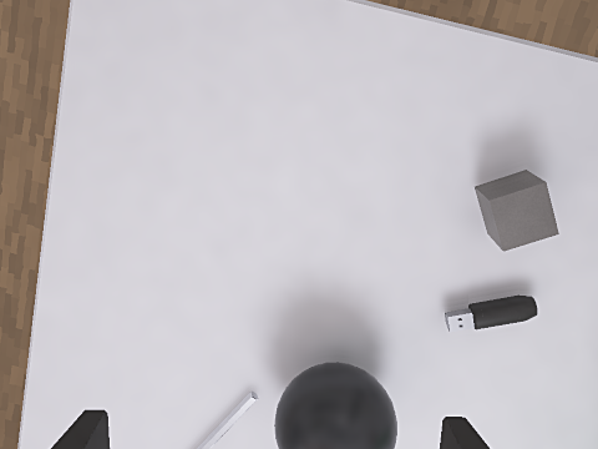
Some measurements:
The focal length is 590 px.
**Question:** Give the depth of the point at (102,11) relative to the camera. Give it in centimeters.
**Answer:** ~25.1 cm

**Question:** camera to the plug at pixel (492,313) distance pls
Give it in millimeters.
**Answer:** ~276 mm

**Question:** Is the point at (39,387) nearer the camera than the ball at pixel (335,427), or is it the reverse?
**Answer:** The ball at pixel (335,427)

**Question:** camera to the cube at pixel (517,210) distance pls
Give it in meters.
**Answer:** ~0.249 m

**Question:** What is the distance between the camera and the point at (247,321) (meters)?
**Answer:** ~0.294 m

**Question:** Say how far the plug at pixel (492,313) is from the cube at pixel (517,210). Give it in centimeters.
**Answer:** ~5.5 cm

